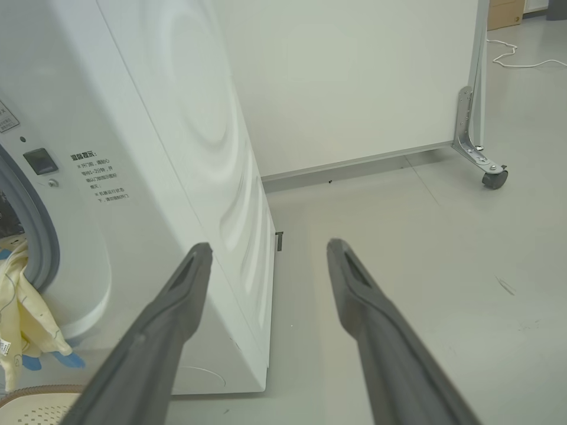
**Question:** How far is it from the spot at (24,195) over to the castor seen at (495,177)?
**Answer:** 89.7 cm

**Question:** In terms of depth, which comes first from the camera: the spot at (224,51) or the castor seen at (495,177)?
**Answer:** the spot at (224,51)

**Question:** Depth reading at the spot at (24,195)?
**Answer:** 26.2 cm

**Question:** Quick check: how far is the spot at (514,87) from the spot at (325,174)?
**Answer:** 84.7 cm

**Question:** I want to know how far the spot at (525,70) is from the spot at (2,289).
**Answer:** 174.3 cm

